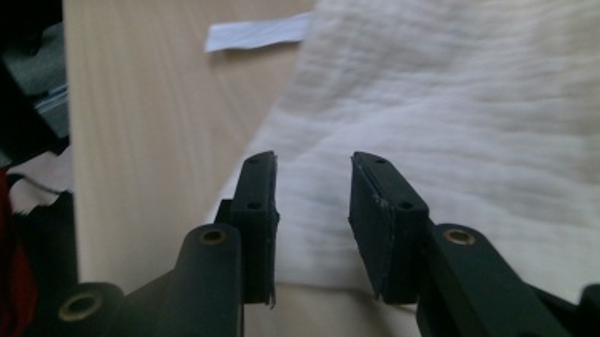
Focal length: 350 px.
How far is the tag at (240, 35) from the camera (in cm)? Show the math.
Physical size ≈ 5.7 cm
Endpoints: (206, 40), (305, 28)
Size in pixels = √((305 − 206)² + (40 − 28)²) = 100 px
Depth = focal length × physical size ÷ size in pixels = 350 × 5.7 ÷ 100 = 19.9 cm
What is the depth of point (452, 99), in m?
0.150
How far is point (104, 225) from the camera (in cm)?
14.8
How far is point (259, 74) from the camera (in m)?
0.179
